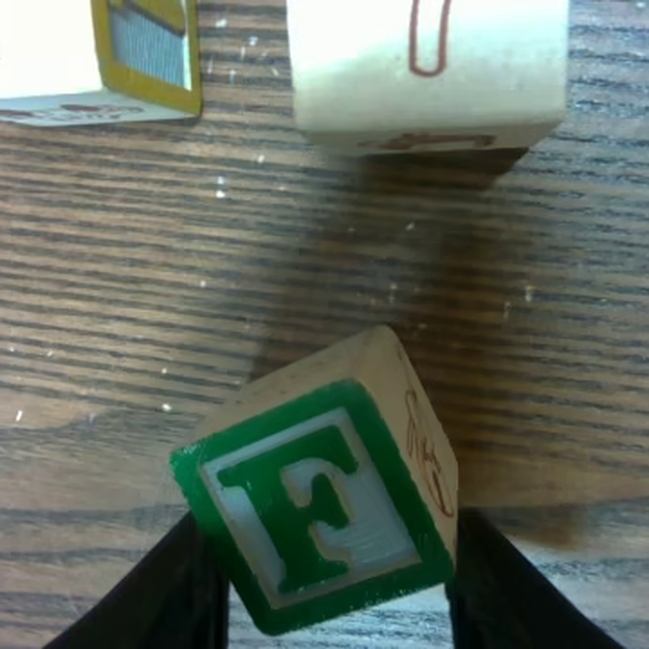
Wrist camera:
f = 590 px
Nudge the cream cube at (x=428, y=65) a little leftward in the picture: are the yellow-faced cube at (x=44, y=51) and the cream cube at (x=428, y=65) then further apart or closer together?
closer together
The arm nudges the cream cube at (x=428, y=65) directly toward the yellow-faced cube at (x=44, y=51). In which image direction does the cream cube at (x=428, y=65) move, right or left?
left
